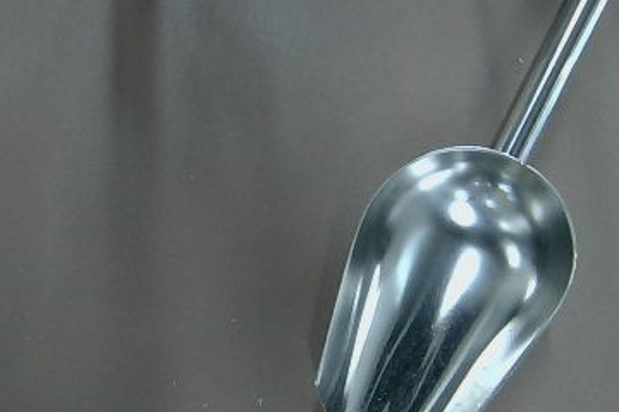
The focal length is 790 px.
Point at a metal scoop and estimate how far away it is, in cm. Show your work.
Position in the image: (461, 260)
Edges: (403, 169), (575, 255)
Size in the image = sqrt((575 - 403)^2 + (255 - 169)^2) = 192 px
Physical size: about 8.5 cm
Distance from the camera = focal length * physical size / size in the image = 790 * 8.5 / 192 = 35.0 cm
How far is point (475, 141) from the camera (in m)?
0.411
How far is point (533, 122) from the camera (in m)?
0.360
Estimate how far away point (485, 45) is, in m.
0.419
